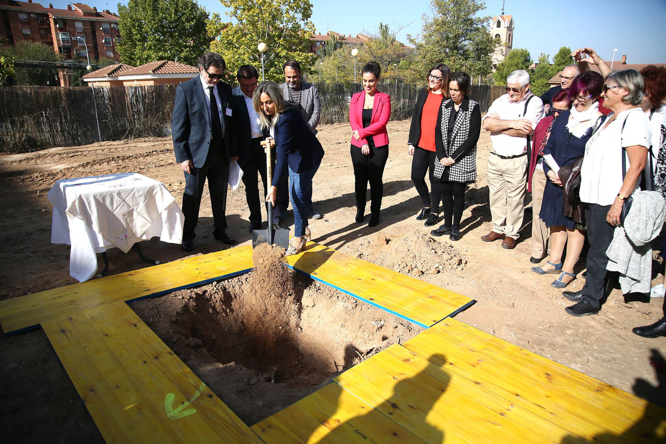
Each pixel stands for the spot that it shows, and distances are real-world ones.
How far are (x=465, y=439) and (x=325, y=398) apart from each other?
70cm

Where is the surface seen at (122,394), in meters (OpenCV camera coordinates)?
(-1.10, 0.90, 2.07)

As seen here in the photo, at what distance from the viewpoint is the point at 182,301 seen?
3225 mm

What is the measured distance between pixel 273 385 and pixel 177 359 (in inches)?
23.4

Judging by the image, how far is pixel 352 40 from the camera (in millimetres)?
79250

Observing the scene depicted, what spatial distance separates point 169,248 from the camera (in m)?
4.48

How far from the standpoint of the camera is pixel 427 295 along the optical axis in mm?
3221

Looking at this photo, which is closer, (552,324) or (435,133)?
(552,324)

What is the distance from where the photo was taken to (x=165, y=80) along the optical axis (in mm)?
25406

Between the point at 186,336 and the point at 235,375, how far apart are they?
747 mm

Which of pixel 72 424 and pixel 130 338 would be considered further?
pixel 130 338

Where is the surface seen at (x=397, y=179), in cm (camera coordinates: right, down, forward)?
(128, -83, 784)

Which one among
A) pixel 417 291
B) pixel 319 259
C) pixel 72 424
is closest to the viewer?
pixel 72 424

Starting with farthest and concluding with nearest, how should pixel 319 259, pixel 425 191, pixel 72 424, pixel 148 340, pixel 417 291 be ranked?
pixel 425 191, pixel 319 259, pixel 417 291, pixel 148 340, pixel 72 424

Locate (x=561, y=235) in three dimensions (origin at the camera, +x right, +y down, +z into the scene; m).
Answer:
(2.11, 0.13, 3.66)

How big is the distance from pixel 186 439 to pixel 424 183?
4131 mm

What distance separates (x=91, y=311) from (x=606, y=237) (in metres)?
3.78

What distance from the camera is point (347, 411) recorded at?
1.97 m

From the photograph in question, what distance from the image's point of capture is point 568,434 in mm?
1847

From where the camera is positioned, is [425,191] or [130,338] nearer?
[130,338]

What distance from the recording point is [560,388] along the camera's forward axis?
2.16 metres

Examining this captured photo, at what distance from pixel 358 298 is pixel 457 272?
3.90ft

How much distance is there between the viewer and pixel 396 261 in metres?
4.01
